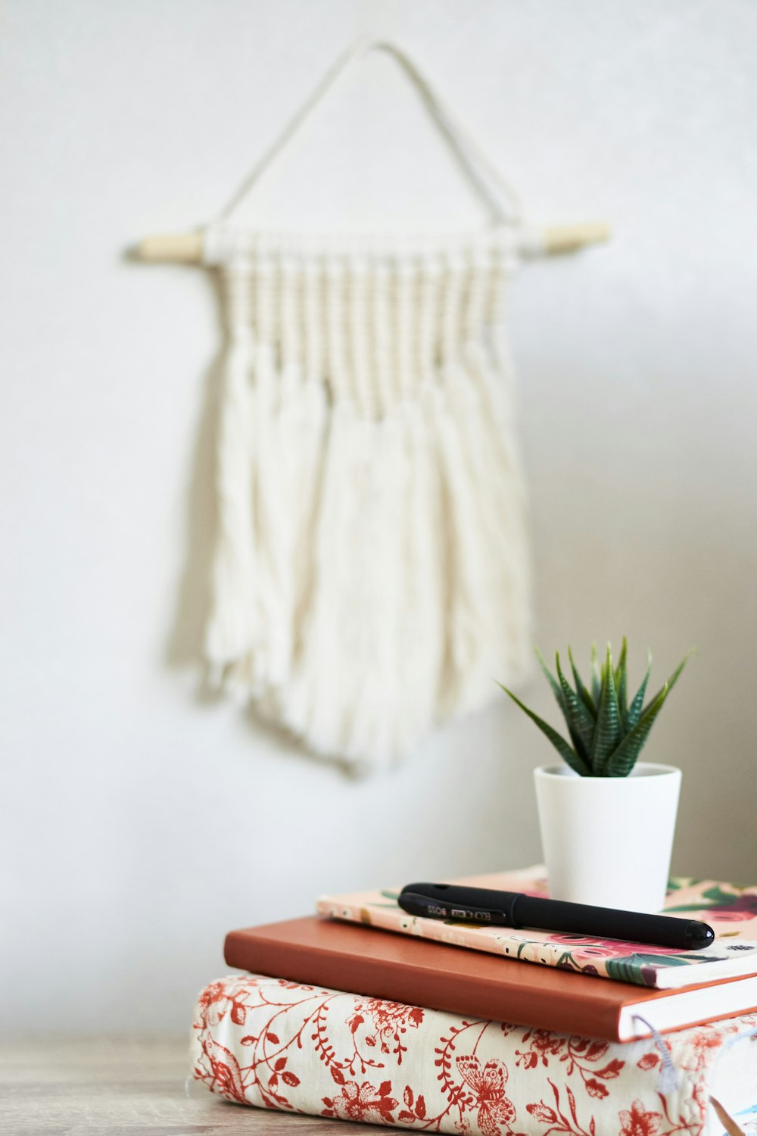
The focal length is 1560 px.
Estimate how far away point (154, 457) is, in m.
0.947
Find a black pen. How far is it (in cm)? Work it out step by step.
Location: (549, 915)
Endpoints: (400, 895), (713, 936)
Apparent span = sqrt((713 - 400)**2 + (936 - 895)**2) = 316 px
True span ~ 13.8 cm
Distance = focal length * true span / apparent span = 1560 * 13.8 / 316 = 68.1 cm
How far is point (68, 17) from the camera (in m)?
0.953
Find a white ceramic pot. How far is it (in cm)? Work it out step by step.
Location: (609, 834)
Endpoints: (566, 766), (649, 910)
Apparent span = sqrt((649 - 566)**2 + (910 - 766)**2) = 166 px
True span ~ 7.6 cm
Distance = focal length * true span / apparent span = 1560 * 7.6 / 166 = 71.4 cm
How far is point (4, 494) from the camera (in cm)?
93.6
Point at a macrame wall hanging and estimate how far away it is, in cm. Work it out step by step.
Location: (367, 468)
Endpoints: (361, 763), (384, 42)
Apparent span = sqrt((384 - 361)**2 + (763 - 42)**2) = 721 px
True span ~ 43.3 cm
Distance = focal length * true span / apparent span = 1560 * 43.3 / 721 = 93.7 cm
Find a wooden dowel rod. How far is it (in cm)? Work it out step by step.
Location: (543, 242)
Endpoints: (134, 249), (607, 235)
Apparent span = sqrt((607 - 134)**2 + (249 - 235)**2) = 473 px
True span ~ 28.3 cm
Distance = focal length * true span / apparent span = 1560 * 28.3 / 473 = 93.3 cm
